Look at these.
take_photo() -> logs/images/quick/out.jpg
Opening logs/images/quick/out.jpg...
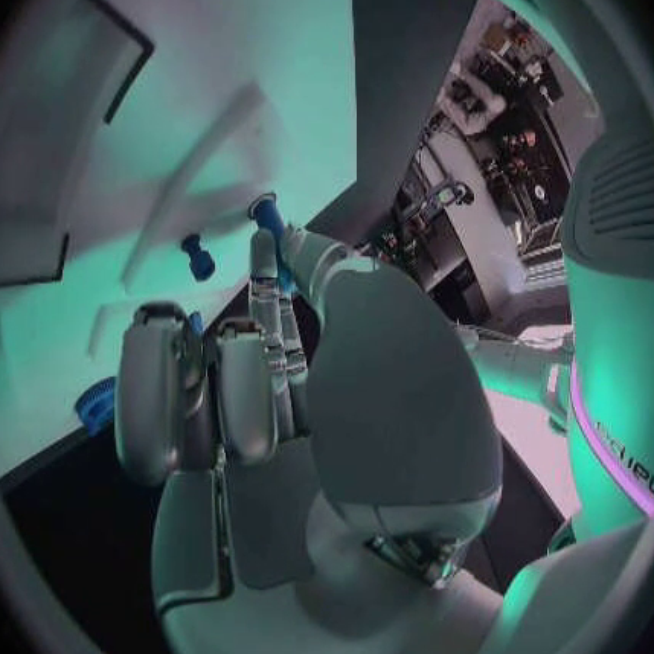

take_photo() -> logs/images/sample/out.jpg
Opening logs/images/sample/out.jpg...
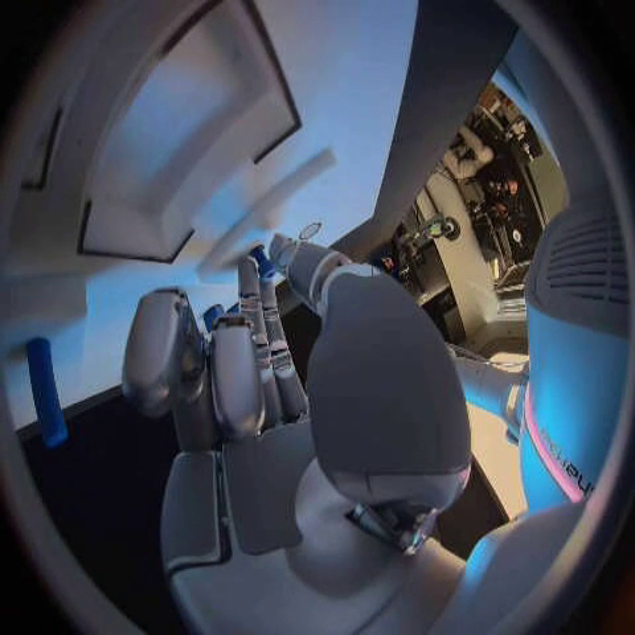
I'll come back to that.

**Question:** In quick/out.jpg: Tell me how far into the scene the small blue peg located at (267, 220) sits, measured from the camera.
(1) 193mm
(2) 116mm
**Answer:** 2

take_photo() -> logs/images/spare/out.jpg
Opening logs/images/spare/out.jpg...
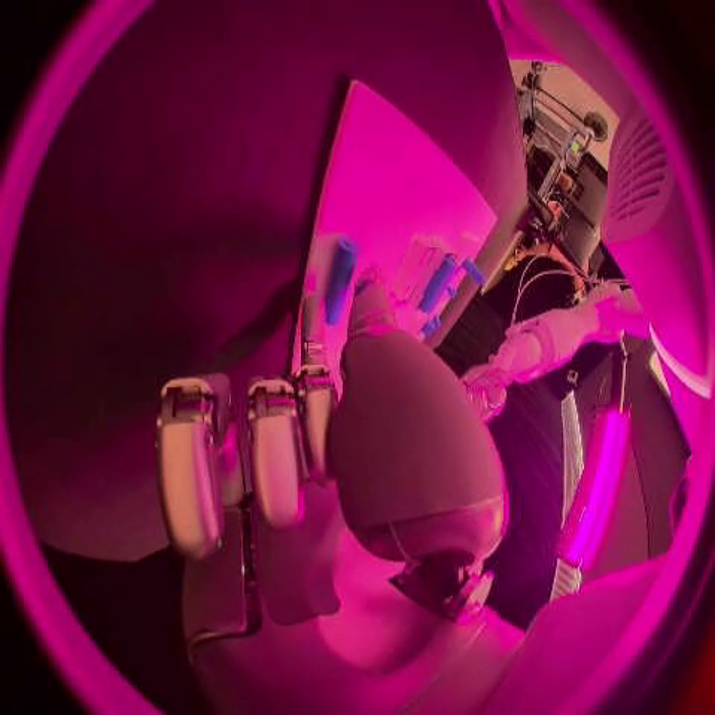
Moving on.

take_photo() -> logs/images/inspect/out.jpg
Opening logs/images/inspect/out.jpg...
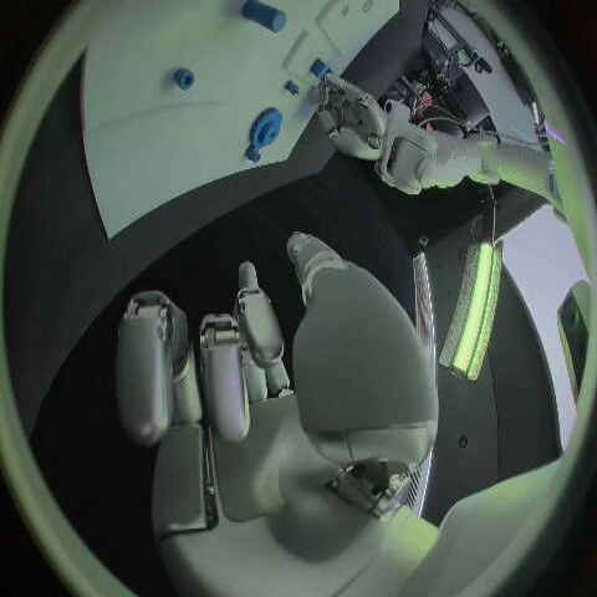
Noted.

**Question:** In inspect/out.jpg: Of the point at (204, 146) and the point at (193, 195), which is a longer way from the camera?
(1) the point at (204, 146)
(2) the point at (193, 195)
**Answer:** 2

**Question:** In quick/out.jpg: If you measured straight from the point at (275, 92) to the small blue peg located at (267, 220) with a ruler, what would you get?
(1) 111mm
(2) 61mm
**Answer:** 2

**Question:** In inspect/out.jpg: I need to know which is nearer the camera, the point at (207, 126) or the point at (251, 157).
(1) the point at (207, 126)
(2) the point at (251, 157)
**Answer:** 1

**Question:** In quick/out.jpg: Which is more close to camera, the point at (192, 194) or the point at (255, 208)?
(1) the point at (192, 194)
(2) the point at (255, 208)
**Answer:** 1

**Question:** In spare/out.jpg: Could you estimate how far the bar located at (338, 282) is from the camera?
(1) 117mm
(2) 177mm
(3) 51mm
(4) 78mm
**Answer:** 1

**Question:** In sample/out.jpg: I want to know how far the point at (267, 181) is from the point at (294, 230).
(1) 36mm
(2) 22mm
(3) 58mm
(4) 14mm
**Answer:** 3

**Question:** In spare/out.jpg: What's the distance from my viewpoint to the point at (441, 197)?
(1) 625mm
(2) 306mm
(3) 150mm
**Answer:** 3

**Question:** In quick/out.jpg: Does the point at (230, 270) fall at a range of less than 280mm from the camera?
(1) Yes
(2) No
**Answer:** 1

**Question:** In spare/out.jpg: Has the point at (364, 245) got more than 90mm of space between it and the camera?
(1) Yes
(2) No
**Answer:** 1

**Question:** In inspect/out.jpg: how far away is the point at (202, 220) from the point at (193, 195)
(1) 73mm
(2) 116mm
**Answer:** 1

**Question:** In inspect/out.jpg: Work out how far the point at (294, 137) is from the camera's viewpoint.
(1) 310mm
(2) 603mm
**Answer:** 1

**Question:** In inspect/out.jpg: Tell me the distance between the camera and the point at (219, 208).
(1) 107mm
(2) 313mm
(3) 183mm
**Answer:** 2

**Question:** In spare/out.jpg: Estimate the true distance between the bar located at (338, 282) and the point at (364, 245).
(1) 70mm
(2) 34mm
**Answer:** 2

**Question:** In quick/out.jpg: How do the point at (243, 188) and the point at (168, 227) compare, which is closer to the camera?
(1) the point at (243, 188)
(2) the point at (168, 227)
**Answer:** 2

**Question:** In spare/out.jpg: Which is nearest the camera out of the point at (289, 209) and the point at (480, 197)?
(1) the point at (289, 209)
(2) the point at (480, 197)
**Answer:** 1

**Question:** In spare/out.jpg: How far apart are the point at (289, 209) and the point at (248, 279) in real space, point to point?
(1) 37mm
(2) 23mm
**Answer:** 1

